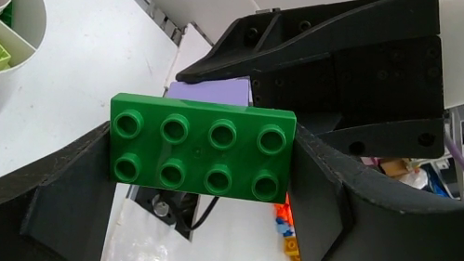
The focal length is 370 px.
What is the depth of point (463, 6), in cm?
17.5
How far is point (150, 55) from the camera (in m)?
0.60
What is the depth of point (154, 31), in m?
0.64
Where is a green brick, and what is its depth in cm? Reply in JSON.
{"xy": [175, 144], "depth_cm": 12.5}
